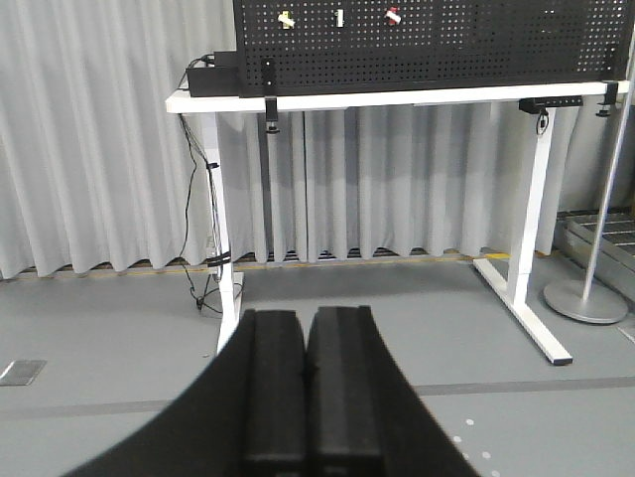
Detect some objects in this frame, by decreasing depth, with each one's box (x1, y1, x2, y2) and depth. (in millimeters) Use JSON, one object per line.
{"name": "gray corrugated curtain", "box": [0, 0, 608, 278], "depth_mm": 1943}
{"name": "round metal stand", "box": [544, 280, 628, 324], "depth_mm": 1782}
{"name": "black cable", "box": [536, 108, 550, 136], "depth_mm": 1503}
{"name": "black clamp", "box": [596, 81, 619, 118], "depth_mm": 1254}
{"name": "black box", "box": [187, 52, 240, 97], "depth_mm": 1215}
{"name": "black clamp", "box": [261, 58, 280, 134], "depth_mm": 1173}
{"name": "black pegboard", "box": [234, 0, 635, 95], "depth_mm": 1169}

